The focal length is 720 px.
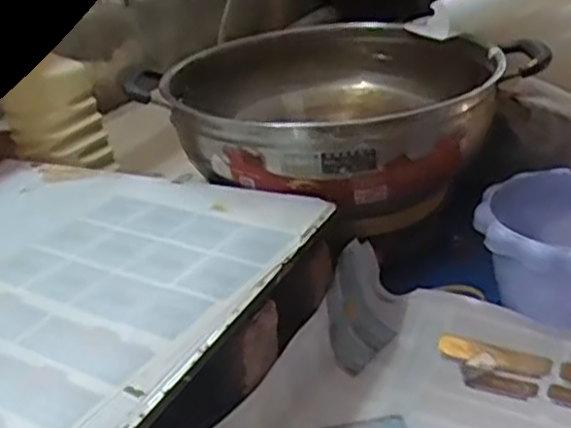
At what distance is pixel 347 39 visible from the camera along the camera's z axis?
0.83 metres

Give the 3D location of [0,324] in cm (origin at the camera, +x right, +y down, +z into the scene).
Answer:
(-19.3, 7.5, 50.1)

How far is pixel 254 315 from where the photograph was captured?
1.631ft

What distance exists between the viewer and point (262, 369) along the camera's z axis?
50.8 centimetres

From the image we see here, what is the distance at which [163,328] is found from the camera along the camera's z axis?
1.546 ft

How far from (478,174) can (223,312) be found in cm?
50.5

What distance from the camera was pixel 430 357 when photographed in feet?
2.02

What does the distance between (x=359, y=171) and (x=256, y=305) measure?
161 mm

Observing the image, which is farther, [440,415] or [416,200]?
[416,200]

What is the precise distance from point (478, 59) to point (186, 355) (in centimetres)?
48.0

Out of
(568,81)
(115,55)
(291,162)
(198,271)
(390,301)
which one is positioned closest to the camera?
(198,271)

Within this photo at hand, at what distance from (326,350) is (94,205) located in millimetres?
241

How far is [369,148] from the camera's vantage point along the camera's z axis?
57.9 cm

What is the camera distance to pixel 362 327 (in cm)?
63.9

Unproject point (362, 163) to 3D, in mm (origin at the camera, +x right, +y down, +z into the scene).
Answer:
(63, -41, 583)

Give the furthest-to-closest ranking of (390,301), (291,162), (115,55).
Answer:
(115,55) > (390,301) > (291,162)

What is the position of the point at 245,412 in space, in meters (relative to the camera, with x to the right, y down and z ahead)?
(-0.028, 0.141, 0.513)

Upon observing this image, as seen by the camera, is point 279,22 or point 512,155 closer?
point 512,155

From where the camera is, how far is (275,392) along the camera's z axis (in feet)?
1.76

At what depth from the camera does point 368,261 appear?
66.4cm

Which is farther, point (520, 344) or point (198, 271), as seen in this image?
point (520, 344)

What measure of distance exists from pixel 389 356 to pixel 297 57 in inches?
16.90

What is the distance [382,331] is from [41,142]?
40.6 centimetres
